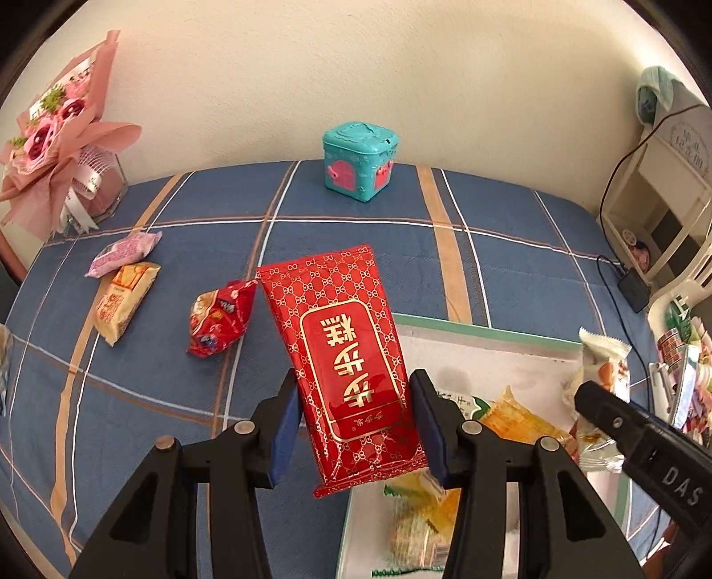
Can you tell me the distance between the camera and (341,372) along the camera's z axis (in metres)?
0.11

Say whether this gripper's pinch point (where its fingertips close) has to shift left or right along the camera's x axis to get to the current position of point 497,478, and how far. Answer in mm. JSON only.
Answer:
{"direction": "right", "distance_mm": 37}

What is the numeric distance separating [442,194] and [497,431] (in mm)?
326

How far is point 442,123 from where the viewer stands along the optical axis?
363 mm

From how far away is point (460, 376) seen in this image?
21.8 centimetres

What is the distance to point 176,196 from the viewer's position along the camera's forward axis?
34.1cm

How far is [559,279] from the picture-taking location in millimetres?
288

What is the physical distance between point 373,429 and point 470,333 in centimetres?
15.0

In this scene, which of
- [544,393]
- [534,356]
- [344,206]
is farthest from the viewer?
[344,206]

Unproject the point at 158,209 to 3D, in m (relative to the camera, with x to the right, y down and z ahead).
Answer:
(-0.304, -0.149, 0.324)

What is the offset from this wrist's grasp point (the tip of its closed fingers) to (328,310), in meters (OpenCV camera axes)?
(-0.011, -0.033, -0.011)

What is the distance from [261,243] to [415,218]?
0.604 feet

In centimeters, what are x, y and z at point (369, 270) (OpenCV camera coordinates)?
(0.7, -1.7, 13.1)

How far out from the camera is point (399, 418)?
106mm

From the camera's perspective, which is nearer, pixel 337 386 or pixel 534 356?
pixel 337 386

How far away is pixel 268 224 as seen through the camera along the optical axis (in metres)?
0.30

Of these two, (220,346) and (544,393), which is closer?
(220,346)

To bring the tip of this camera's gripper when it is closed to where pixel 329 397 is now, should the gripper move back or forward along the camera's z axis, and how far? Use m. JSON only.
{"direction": "back", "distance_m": 0.026}

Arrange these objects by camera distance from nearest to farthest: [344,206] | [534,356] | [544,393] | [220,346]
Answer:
[220,346]
[544,393]
[534,356]
[344,206]

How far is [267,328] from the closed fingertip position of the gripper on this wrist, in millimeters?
131

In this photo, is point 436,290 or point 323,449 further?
point 436,290

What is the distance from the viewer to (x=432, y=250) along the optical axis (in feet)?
0.95

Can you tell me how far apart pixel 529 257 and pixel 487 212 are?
8.9cm

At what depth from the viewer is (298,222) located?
306 millimetres

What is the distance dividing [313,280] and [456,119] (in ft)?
1.38

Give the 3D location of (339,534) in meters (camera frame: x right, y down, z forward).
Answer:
(-0.011, 0.166, 0.148)

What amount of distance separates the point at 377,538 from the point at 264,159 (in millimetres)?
538
